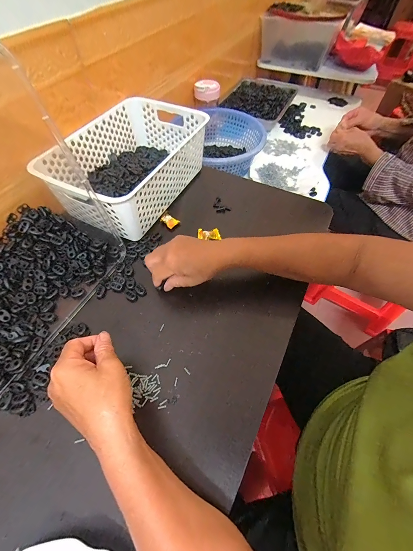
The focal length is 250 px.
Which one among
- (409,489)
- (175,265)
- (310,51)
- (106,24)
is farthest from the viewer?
(310,51)

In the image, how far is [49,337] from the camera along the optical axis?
35.8cm

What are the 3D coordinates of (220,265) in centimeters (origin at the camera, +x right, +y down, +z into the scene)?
(1.9, -1.4, 34.3)

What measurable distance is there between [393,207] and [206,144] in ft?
1.97

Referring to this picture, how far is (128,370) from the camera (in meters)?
0.34

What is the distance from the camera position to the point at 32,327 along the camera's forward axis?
0.35 meters

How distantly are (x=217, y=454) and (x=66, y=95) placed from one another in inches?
23.81

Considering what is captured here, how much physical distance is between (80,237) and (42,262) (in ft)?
0.23

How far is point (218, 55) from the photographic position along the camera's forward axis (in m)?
1.04

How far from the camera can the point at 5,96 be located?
343 mm

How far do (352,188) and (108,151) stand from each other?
755mm

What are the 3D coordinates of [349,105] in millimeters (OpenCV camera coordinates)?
(566, -674, 974)

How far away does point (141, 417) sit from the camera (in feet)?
0.99

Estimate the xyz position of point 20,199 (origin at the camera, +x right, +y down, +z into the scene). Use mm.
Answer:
(-319, -129, 420)

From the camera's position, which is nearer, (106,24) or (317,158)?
(106,24)

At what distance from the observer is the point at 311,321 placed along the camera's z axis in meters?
0.54

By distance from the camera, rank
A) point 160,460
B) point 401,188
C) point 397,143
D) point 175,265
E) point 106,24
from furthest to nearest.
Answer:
1. point 397,143
2. point 401,188
3. point 106,24
4. point 175,265
5. point 160,460

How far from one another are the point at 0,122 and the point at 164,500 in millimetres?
515

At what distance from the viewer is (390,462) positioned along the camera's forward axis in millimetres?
206

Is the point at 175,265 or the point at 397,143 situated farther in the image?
the point at 397,143

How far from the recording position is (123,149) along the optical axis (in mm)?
579

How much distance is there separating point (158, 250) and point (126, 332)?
13.1cm

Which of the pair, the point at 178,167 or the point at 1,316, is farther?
the point at 178,167
